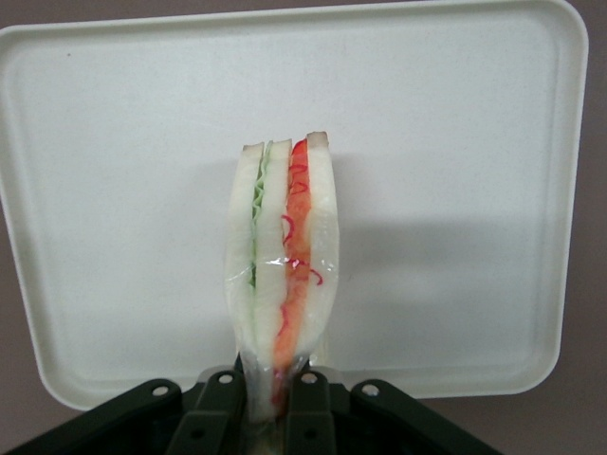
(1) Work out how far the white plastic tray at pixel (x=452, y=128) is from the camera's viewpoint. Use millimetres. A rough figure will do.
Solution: 242 mm.
